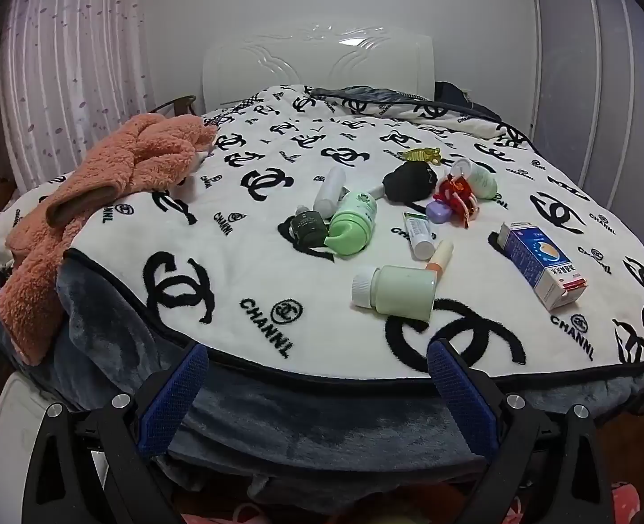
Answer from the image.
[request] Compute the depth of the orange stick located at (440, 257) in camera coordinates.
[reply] The camera's distance to the orange stick located at (440, 257) comes out to 261 millimetres.
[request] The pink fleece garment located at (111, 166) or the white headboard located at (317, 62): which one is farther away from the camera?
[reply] Of the pink fleece garment located at (111, 166) and the white headboard located at (317, 62), the more remote from the camera is the white headboard.
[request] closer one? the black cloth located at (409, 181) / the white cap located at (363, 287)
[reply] In the depth comparison of the black cloth located at (409, 181) and the white cap located at (363, 287), the closer one is the white cap.
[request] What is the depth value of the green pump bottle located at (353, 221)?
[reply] The green pump bottle located at (353, 221) sits 285 millimetres from the camera.
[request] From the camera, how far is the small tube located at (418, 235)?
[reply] The estimated depth of the small tube located at (418, 235) from the camera is 283 millimetres.
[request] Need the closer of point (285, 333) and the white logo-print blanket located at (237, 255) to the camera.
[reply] Depth-wise, of point (285, 333) and the white logo-print blanket located at (237, 255), the nearer is point (285, 333).
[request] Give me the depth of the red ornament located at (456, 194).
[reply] The depth of the red ornament located at (456, 194) is 324 millimetres.
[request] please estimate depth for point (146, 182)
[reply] Measured from the camera, point (146, 182) is 327 millimetres away.
